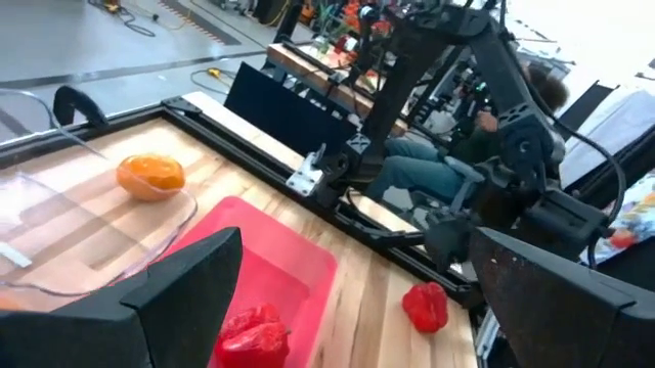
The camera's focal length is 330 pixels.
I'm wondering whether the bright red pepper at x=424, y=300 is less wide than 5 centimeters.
no
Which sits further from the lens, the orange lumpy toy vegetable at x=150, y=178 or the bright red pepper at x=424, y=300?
I'd go with the bright red pepper.
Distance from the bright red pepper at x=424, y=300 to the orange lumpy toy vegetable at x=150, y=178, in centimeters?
That's roughly 45.8 centimeters.
